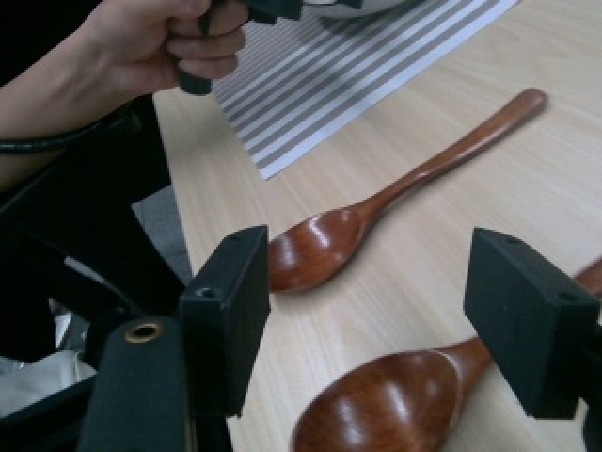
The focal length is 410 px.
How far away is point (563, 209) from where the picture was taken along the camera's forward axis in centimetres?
17.1

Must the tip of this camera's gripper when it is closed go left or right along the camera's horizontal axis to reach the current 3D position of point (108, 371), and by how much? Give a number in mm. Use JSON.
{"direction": "left", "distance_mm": 43}

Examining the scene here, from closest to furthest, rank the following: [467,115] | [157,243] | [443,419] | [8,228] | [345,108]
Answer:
[443,419], [467,115], [345,108], [8,228], [157,243]

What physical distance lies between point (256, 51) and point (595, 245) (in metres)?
0.385

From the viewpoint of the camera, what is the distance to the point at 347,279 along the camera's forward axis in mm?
206

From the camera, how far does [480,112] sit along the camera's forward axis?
23.1cm

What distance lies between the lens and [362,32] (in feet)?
1.167

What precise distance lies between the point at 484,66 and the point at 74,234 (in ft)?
1.362

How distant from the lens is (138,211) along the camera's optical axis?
1721mm

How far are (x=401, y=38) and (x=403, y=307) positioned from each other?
0.235 meters

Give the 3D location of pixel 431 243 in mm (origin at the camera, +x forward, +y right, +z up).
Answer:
(194, 63, -9)

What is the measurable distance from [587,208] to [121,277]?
0.467 m

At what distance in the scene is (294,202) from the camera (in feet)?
0.858

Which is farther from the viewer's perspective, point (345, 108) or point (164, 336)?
point (345, 108)

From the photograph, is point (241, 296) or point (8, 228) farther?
point (8, 228)

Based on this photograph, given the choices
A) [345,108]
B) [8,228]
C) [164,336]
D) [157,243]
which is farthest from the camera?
[157,243]

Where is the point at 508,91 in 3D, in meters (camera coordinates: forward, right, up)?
(0.230, 0.122, 0.079)

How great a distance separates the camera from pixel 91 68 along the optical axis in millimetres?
300

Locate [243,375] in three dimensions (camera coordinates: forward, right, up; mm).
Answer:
(80, -11, -29)

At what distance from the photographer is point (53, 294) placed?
4.243 ft

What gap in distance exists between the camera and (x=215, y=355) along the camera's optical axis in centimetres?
7.1

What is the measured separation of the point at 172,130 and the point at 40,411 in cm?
38.7

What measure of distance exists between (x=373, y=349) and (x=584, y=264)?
9.2 cm

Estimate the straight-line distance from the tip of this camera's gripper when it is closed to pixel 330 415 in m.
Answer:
0.078

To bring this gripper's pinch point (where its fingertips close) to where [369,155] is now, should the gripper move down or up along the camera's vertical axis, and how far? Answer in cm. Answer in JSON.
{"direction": "up", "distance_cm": 5.1}

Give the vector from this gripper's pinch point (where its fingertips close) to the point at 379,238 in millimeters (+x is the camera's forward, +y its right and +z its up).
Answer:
(100, 25, 0)

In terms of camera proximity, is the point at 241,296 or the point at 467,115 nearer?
the point at 241,296
